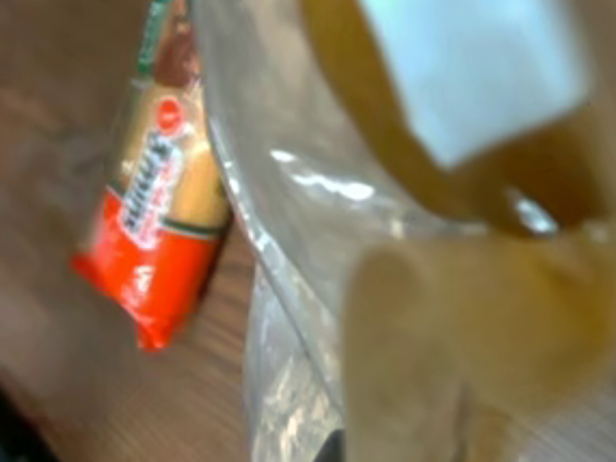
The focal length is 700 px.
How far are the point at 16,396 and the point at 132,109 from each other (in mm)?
259

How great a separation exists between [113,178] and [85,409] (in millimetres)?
172

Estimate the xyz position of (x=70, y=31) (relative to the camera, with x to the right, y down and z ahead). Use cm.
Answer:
(-14.7, -12.5, 44.9)

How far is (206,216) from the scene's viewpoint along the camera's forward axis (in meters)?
0.348

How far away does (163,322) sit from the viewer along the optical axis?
0.364 m

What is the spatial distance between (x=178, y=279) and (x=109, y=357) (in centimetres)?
11.1

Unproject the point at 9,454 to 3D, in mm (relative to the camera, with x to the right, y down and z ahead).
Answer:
(-187, 141, 463)

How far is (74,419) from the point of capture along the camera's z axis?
464 mm

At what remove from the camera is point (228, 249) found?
14.52 inches

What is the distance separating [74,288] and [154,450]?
4.57 inches

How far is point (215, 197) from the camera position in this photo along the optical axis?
1.136 feet

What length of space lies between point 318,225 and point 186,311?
89 millimetres

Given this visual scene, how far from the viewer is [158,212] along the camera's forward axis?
1.131 feet

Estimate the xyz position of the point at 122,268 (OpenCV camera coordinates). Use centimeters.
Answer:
(-9.1, 1.9, 36.0)

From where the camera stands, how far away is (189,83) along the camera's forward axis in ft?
1.074

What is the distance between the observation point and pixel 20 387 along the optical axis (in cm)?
50.5

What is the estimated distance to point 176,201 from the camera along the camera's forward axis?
342 millimetres

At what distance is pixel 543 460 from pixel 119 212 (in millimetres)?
227
